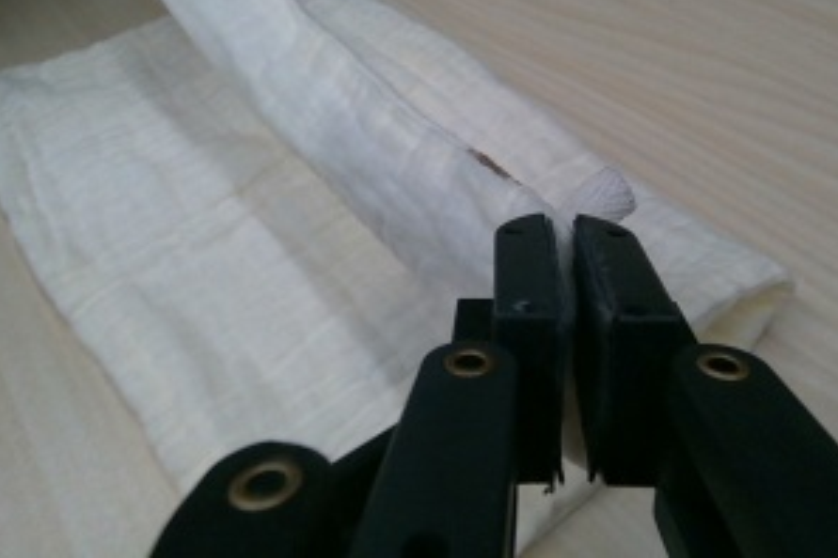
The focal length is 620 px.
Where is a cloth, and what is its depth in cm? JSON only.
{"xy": [263, 164], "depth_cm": 22.7}
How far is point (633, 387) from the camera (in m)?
0.074
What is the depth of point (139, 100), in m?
0.257
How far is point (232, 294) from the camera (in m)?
0.192
